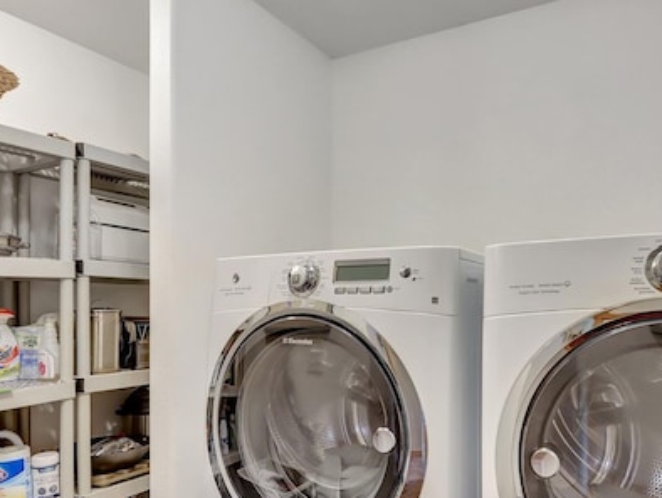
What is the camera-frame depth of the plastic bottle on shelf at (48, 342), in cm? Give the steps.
Edges: (46, 313), (49, 380)
Real size parallel to the image plane ≈ 22.4 cm
Size in the image = √((49 - 46)² + (380 - 313)²) = 67 px
Focal length ≈ 500 px
Depth = focal length × real size / size in the image = 500 × 22.4 / 67 = 167.2 cm
